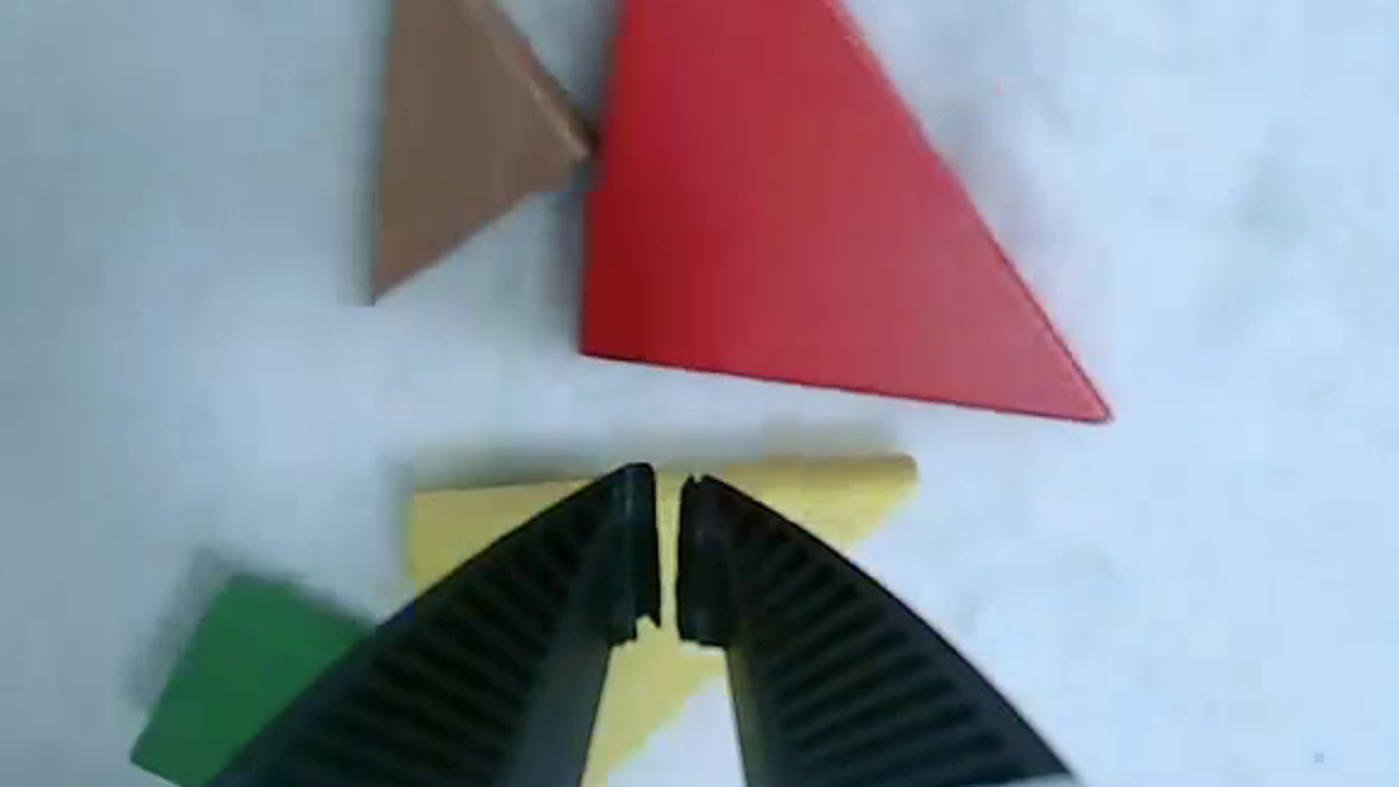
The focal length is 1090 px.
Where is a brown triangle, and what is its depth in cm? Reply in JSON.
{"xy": [456, 105], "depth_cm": 12.1}
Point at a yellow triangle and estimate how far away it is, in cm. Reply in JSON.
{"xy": [807, 485], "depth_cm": 13.8}
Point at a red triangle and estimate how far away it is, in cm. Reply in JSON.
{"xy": [773, 192], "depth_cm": 12.3}
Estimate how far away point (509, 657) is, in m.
0.097
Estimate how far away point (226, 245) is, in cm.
13.7
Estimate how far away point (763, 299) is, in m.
0.128
